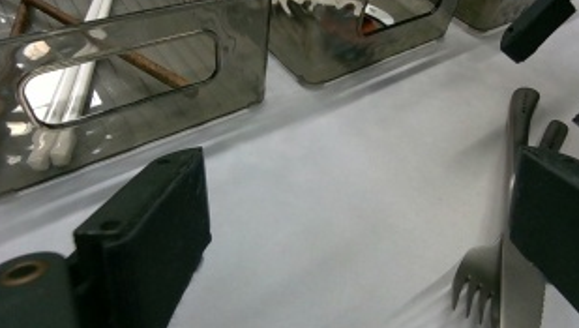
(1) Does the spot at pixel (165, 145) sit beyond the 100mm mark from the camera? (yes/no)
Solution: yes
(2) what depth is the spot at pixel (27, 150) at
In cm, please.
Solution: 19cm
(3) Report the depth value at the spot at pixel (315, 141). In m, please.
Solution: 0.24m
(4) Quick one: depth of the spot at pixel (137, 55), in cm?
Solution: 25cm
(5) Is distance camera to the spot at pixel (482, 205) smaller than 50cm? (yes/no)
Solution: yes
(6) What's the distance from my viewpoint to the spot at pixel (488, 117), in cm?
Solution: 27cm
